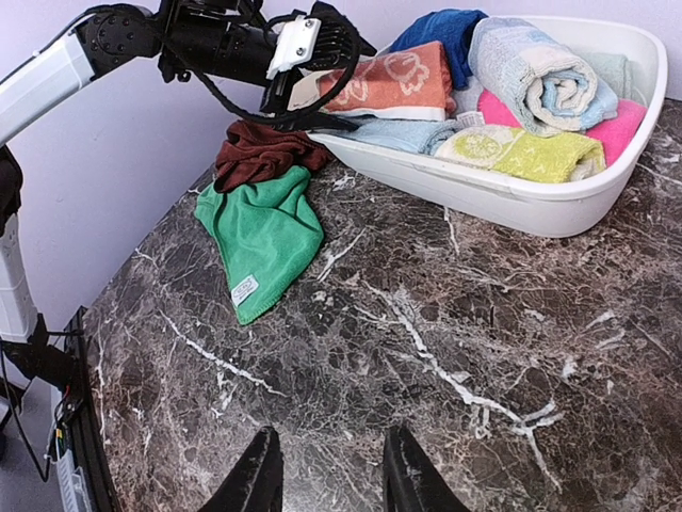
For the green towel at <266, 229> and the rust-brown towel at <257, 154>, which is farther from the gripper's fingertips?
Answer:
the rust-brown towel
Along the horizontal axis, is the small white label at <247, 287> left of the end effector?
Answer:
yes
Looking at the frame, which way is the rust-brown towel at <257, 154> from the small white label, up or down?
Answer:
up
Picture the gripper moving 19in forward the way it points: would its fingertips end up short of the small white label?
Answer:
no
